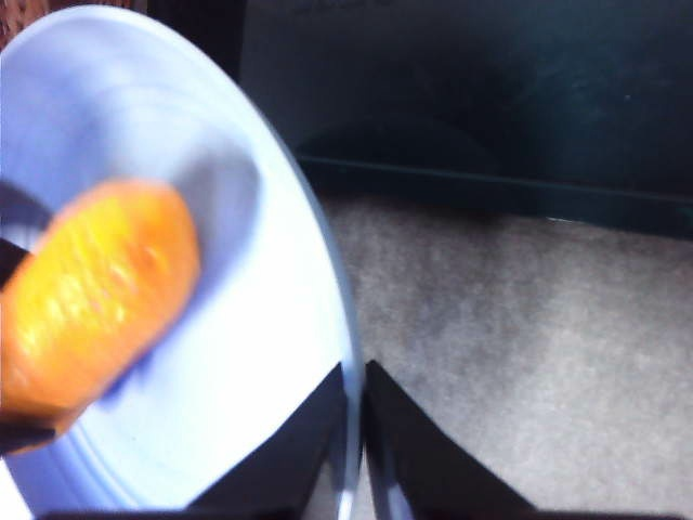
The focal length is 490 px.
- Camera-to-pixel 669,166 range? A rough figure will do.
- Approx. 12 cm
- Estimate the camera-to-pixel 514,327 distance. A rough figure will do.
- Approx. 15 cm
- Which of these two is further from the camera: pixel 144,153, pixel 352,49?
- Pixel 352,49
